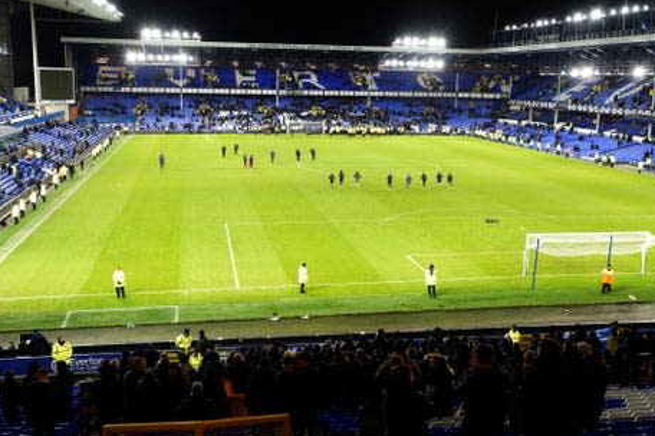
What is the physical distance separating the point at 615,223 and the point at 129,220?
2316cm

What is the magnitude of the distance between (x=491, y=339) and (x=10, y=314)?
13.4m

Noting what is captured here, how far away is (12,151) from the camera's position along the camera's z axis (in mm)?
42562

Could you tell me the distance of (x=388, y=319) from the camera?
734 inches

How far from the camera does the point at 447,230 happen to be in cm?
2909

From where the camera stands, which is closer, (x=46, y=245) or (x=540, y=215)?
(x=46, y=245)

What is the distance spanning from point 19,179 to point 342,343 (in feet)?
96.5

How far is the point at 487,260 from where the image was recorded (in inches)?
973

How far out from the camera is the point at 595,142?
64.4 meters

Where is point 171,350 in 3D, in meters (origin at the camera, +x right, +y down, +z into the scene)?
(-3.51, 2.99, 14.34)

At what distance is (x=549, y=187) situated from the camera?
41655 millimetres

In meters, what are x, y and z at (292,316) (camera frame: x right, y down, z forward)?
(-1.03, 2.87, 18.67)

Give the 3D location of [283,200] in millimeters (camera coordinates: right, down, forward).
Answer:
(-2420, -994, 34958)

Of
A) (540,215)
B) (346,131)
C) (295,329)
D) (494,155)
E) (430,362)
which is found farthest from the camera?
(346,131)

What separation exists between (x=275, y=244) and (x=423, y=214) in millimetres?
9437

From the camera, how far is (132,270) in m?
22.5

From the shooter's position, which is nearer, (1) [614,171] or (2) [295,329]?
(2) [295,329]

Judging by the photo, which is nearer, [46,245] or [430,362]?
[430,362]

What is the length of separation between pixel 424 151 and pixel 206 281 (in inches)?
1706

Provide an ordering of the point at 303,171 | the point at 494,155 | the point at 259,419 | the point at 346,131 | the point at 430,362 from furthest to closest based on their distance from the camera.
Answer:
the point at 346,131 → the point at 494,155 → the point at 303,171 → the point at 430,362 → the point at 259,419

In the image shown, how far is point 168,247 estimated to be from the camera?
2545 cm

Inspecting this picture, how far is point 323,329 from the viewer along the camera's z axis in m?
17.7

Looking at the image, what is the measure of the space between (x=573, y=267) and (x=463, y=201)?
461 inches
